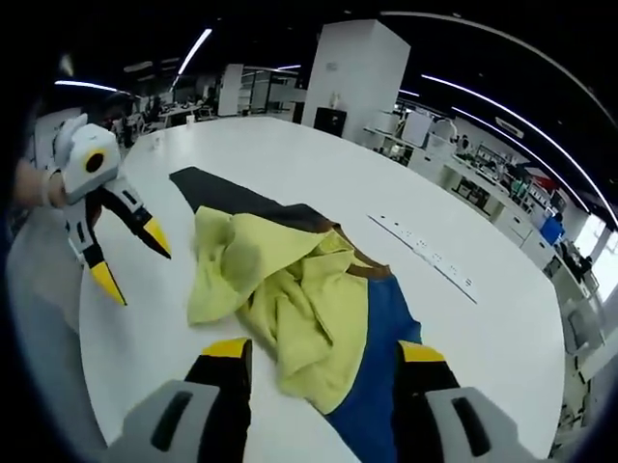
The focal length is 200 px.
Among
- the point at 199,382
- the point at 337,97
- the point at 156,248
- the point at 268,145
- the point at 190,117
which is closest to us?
the point at 199,382

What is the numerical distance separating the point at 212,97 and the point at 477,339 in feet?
21.38

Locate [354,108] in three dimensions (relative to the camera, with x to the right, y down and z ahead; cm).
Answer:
(46.1, -183.1, 220.3)

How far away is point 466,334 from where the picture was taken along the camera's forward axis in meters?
0.23

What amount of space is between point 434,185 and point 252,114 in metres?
6.06

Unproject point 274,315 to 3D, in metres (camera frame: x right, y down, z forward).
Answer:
(-0.048, 0.073, 0.204)

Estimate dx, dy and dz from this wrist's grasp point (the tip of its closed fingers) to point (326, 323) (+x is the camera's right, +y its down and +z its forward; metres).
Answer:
(-0.004, 0.028, 0.085)

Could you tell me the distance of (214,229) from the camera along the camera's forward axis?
0.23 meters

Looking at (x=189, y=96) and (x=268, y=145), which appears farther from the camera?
(x=189, y=96)

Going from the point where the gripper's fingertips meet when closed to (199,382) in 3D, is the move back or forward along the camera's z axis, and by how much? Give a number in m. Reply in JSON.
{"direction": "back", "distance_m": 0.070}

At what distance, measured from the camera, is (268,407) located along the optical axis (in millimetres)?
137

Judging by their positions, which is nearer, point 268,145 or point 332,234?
point 332,234

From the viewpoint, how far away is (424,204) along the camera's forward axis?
1.811 feet

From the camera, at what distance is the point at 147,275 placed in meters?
0.20

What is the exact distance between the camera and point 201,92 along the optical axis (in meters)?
3.62

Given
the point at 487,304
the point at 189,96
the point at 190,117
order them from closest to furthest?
the point at 487,304, the point at 190,117, the point at 189,96

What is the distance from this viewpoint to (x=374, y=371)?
178 mm

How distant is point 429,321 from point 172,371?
1.039 ft

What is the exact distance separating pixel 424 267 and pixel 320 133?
3.550ft

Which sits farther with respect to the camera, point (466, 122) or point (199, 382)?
point (466, 122)

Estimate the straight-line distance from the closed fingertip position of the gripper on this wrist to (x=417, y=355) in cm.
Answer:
6.1

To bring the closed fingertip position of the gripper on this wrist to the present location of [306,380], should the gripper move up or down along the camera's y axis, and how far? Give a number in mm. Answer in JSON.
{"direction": "down", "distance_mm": 65}

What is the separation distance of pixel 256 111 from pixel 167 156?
5853 mm

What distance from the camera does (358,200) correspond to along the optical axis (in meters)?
0.47

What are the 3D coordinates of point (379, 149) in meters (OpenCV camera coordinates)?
(0.891, -1.445, 2.682)

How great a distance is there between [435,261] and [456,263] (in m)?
0.07

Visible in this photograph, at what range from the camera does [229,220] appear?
0.22 metres
